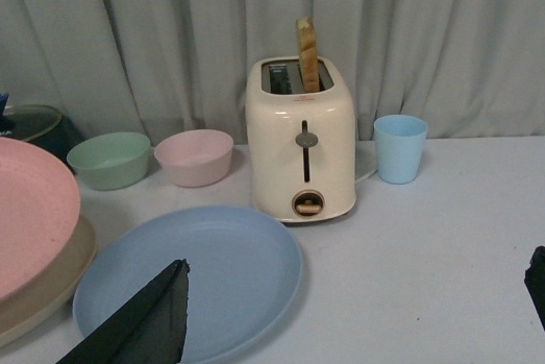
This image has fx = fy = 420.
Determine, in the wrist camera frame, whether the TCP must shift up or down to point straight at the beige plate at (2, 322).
down
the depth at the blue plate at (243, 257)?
19.0in
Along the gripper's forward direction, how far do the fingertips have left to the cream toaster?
13.5in
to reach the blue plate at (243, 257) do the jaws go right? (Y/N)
N
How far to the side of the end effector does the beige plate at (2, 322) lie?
left by 11.5in
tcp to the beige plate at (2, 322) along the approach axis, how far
7.1in
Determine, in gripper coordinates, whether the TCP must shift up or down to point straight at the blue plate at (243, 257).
down
